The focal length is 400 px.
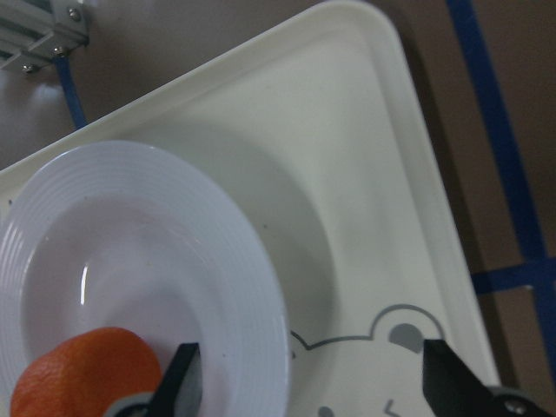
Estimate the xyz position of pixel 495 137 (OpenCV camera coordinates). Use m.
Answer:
(0.098, -0.032, 0.184)

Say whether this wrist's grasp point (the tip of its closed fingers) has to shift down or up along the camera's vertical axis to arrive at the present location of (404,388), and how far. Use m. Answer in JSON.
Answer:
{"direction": "down", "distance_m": 0.033}

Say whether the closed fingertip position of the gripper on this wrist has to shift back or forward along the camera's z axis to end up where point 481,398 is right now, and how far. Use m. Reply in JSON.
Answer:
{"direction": "back", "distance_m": 0.050}

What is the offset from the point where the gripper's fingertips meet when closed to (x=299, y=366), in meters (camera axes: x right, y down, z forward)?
(-0.001, 0.030, 0.063)

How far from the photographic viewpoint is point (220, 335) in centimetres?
24.1

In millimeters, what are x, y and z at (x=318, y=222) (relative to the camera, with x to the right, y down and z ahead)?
(21, 8, 216)

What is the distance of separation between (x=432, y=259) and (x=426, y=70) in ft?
0.298

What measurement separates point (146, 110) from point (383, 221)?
0.534ft

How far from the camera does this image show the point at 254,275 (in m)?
0.205

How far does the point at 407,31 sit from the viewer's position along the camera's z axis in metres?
0.197

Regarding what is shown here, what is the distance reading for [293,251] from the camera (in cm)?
22.2

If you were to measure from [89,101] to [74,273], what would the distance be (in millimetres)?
120

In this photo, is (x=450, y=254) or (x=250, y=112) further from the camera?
(x=250, y=112)

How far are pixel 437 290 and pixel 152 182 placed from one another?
159 millimetres

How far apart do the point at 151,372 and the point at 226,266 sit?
0.278ft

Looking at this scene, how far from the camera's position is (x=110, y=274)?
0.273 m

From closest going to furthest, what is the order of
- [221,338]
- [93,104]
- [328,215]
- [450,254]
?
[450,254], [328,215], [221,338], [93,104]

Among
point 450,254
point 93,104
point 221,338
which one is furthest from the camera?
point 93,104

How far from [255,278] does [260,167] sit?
64mm

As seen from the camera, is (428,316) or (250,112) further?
(250,112)

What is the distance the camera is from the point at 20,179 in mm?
303

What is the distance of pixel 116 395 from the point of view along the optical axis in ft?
0.698

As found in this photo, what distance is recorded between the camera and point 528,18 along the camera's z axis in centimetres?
17.7

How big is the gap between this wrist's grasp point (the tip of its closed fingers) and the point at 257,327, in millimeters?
53

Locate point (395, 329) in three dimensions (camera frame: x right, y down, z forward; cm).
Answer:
(5.8, 6.1, 20.3)

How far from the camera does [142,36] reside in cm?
26.1
